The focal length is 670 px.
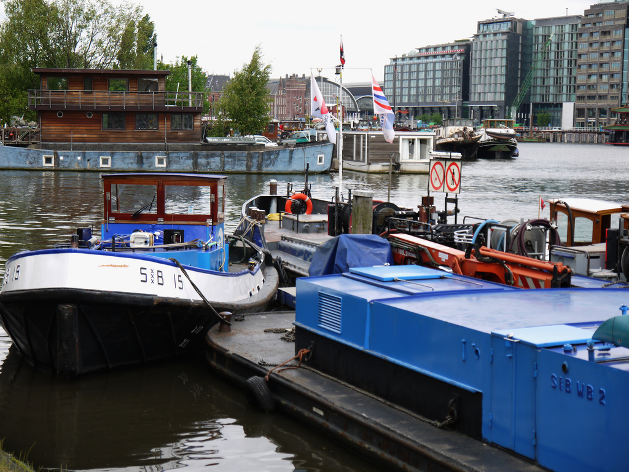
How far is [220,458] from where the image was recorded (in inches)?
308

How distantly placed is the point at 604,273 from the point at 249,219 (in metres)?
9.31

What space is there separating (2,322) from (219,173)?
126ft

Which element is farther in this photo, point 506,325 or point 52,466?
point 52,466

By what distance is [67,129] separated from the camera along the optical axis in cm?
4700

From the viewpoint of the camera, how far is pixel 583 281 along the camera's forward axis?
33.0 ft

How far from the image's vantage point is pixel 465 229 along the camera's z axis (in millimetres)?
13211

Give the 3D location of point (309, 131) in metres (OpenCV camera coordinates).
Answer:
(-0.56, -11.12, 71.75)

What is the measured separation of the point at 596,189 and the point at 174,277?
4135 cm

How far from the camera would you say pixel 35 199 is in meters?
33.5

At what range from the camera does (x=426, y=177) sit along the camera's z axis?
55.7m

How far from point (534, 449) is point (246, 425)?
4.10 m

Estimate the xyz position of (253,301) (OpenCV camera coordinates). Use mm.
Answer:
(-1132, 1212, 12445)

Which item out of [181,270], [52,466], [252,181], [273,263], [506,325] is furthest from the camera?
[252,181]

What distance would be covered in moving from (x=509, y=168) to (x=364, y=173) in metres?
21.3

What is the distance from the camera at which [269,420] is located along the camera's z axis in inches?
343

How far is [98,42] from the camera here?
60.5 m

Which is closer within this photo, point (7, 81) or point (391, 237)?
point (391, 237)

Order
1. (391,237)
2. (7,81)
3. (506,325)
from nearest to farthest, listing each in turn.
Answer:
(506,325) < (391,237) < (7,81)

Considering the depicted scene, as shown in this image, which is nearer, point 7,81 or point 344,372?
point 344,372

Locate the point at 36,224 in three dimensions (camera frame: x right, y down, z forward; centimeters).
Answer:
(-1072, -44, 2591)

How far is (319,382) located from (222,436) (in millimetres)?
1415

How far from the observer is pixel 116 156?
46906mm
